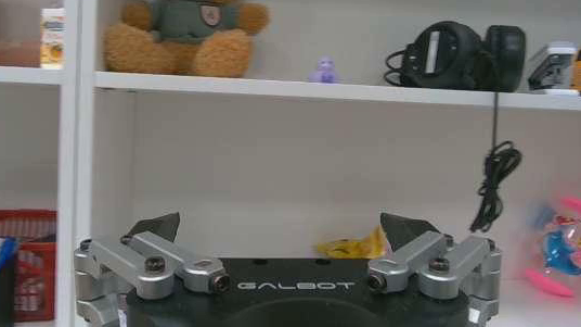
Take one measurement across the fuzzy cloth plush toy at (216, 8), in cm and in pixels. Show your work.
Real size ~ 20.9 cm
Opposite edges: (127, 4), (267, 11)
Apparent size = sqrt((267 - 127)**2 + (11 - 4)**2) = 140 px
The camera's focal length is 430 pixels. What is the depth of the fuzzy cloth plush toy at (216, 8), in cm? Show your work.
Distance from the camera = focal length * real size / apparent size = 430 * 20.9 / 140 = 64.2 cm
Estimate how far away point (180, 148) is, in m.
0.749
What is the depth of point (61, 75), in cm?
50.0
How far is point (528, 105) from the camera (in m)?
0.549
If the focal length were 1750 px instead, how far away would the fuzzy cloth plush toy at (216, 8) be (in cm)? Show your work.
Distance from the camera = focal length * real size / apparent size = 1750 * 20.9 / 140 = 261.2 cm
